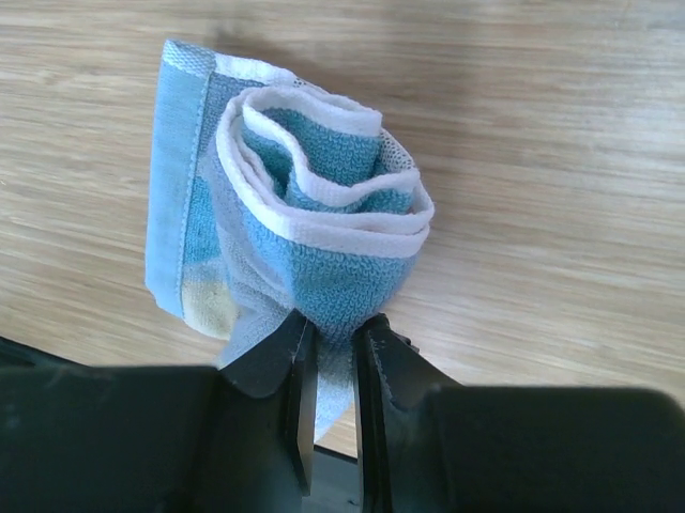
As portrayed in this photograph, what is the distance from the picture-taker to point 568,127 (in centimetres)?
12.6

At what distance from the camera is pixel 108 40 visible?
0.538 feet

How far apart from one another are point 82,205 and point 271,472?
215 millimetres

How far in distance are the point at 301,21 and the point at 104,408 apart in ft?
0.45

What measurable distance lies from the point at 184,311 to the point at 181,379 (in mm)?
171

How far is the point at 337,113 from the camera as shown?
0.12 meters

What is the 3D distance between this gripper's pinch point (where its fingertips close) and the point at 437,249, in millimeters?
47

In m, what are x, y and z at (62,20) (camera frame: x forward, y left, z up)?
(0.167, 0.113, 0.095)

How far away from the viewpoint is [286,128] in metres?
0.13

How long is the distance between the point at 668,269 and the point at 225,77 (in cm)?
16.2

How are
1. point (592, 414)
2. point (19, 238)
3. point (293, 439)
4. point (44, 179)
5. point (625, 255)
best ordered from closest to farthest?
point (592, 414)
point (293, 439)
point (625, 255)
point (44, 179)
point (19, 238)

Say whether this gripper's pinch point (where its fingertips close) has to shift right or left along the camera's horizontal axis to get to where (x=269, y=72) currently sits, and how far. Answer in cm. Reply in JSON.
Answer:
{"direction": "left", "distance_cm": 2.2}

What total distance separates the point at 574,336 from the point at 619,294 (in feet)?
0.08

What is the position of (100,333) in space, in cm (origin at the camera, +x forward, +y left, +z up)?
(29.2, 17.2, -5.5)

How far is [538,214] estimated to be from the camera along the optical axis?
0.469 feet

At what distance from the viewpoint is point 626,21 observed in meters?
0.11

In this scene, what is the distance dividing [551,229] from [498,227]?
1.8cm

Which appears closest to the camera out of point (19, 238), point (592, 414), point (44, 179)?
point (592, 414)

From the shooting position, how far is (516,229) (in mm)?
149

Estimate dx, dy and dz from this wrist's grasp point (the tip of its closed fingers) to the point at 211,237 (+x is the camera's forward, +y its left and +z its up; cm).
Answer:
(2.4, 5.2, 2.6)

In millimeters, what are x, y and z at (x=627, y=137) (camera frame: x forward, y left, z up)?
(122, -83, 35)

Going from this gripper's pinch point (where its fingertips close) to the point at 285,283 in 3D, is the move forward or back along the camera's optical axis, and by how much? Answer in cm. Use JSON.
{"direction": "back", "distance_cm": 2.7}

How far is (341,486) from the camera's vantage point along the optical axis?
284 mm

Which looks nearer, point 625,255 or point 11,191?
point 625,255

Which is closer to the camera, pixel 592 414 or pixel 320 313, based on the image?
pixel 592 414

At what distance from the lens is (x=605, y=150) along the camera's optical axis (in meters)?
0.13

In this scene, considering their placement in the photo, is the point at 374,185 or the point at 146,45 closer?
the point at 374,185
